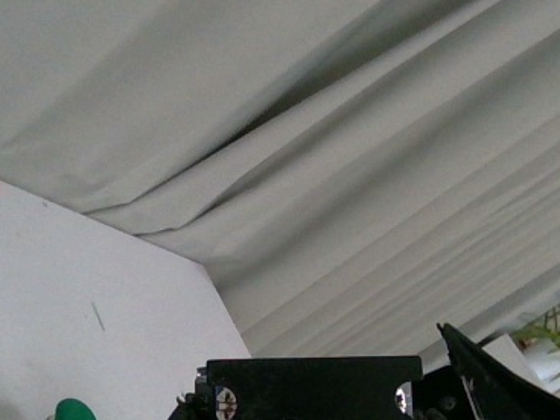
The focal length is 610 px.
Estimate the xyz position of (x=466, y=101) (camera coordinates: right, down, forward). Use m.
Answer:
(0.269, -0.155, 0.915)

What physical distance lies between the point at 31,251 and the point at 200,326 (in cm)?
31.2

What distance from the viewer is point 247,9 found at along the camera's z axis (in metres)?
0.602

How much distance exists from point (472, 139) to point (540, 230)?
45.6cm

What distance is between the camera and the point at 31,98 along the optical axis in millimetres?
560

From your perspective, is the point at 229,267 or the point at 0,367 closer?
the point at 0,367

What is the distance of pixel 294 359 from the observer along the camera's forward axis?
0.085m

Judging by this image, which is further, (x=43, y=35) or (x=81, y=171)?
(x=81, y=171)

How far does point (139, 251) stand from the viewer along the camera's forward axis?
83.8cm

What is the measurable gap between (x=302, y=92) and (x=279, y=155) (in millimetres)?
127

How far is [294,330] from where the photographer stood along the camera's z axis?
116.7cm

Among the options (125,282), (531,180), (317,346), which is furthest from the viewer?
(317,346)

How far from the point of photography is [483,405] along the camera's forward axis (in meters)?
0.254

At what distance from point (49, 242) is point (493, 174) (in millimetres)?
720

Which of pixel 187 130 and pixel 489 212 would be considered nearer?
pixel 187 130

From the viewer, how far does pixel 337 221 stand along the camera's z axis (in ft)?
3.245

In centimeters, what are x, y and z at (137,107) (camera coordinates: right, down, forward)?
(-14.8, -10.6, 63.8)

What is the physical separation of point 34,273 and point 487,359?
47.2 cm

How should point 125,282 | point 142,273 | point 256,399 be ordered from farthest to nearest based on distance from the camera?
point 142,273
point 125,282
point 256,399

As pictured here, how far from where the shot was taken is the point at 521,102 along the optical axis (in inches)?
35.81

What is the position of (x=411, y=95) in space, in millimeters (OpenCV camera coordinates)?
(167, -145, 806)

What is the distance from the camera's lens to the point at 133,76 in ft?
1.980

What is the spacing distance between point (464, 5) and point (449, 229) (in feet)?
1.551
